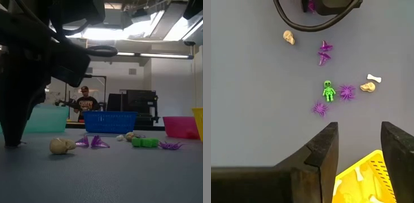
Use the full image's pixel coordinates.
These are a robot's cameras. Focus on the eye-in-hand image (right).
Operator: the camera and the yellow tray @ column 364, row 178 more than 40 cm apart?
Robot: Nope
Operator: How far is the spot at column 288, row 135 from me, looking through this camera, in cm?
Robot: 29.9
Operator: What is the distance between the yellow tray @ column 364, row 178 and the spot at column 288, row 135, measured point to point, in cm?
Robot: 13.6
